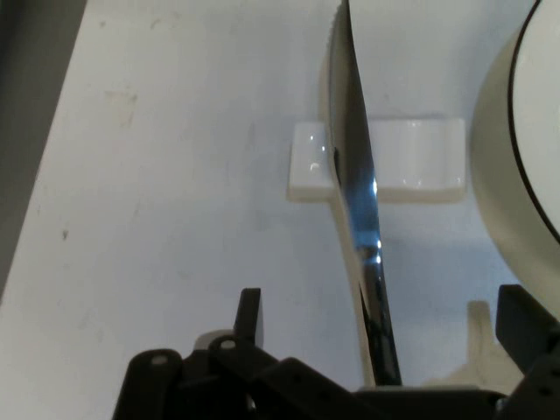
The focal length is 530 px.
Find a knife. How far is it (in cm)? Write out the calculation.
Location: (346, 126)
Endpoints: (338, 197), (376, 191)
Size in the image = √((376 - 338)² + (197 - 191)²) = 38 px
Actual size ≈ 1.7 cm
Distance from the camera = focal length · actual size / size in the image = 530 · 1.7 / 38 = 23.7 cm
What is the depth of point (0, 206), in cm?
29.1
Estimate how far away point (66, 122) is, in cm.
29.2
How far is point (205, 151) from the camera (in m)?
0.269
